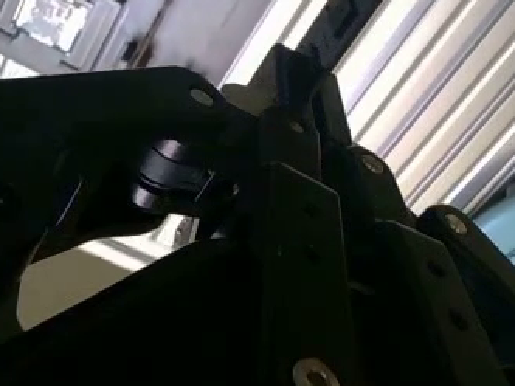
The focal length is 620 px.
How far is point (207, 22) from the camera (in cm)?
36.2
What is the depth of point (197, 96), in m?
0.110
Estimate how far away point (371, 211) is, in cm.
10.4
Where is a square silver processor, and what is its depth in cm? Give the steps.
Position in the image: (50, 14)
Endpoints: (22, 1), (82, 30)
Size in the image = sqrt((82 - 22)^2 + (30 - 1)^2) = 67 px
True size ≈ 3.6 cm
Distance = focal length * true size / size in the image = 620 * 3.6 / 67 = 33.3 cm
